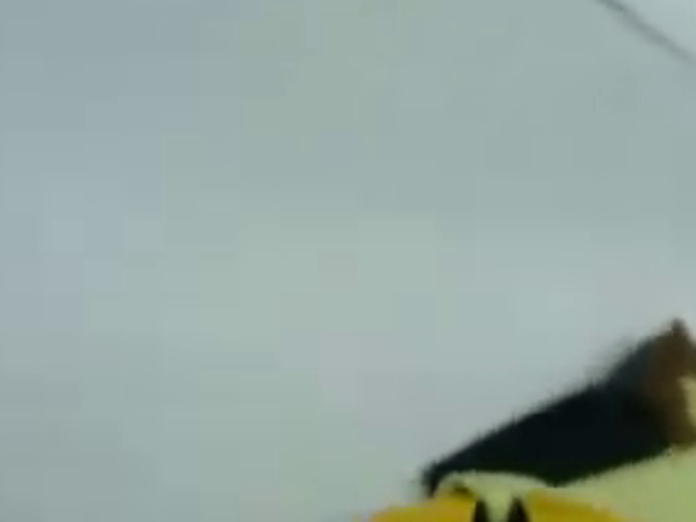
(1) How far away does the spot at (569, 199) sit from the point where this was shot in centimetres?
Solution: 20 cm
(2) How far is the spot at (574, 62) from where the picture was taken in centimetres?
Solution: 24 cm
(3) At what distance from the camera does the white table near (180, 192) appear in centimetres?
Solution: 14 cm
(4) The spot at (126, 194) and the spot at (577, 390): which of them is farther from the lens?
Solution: the spot at (577, 390)
